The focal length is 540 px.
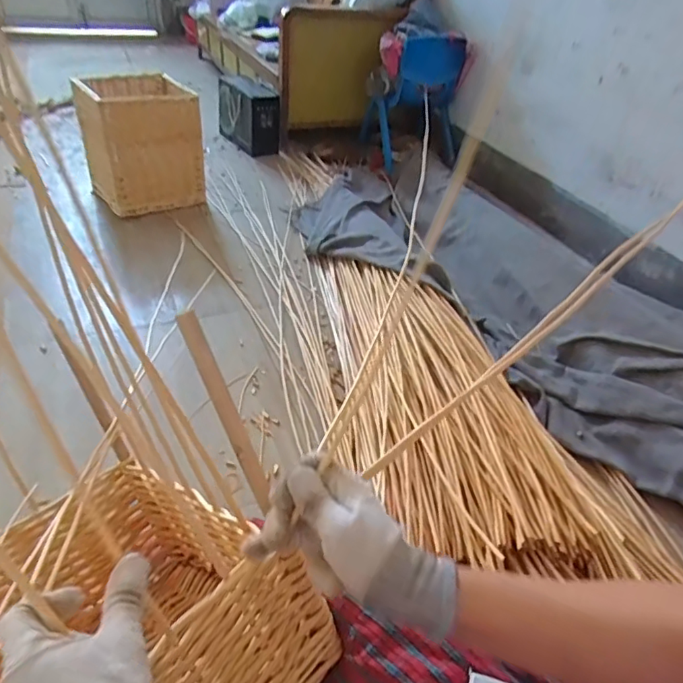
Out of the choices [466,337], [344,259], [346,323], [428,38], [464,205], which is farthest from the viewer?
[428,38]

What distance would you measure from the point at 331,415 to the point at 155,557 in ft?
1.80

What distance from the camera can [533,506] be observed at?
2.978 ft

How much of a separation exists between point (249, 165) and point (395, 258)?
95.7 cm

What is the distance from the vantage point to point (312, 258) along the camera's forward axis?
1.63 meters

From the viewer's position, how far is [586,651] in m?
0.35

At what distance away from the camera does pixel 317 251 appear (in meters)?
1.58

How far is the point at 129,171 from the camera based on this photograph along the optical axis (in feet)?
5.35

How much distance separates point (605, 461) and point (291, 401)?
68.0cm

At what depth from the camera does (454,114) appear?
2133 millimetres

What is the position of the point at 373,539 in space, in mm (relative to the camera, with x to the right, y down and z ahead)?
(23, 142, 384)

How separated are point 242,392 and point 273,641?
30.39 inches

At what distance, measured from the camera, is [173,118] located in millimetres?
1590

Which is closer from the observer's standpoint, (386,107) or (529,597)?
(529,597)

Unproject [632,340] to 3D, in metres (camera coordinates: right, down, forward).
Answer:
(0.684, -0.002, 1.263)

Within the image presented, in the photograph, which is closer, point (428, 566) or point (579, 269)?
point (428, 566)

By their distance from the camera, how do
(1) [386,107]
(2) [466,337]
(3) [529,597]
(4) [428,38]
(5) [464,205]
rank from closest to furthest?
(3) [529,597] < (2) [466,337] < (5) [464,205] < (4) [428,38] < (1) [386,107]

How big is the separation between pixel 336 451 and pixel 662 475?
0.65 meters

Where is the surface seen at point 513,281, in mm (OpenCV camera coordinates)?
(488, -169, 1525)

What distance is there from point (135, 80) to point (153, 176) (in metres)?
0.34

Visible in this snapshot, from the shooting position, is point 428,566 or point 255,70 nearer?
point 428,566

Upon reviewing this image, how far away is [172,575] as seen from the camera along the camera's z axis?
2.178 feet

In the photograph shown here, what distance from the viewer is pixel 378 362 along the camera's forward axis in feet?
4.00
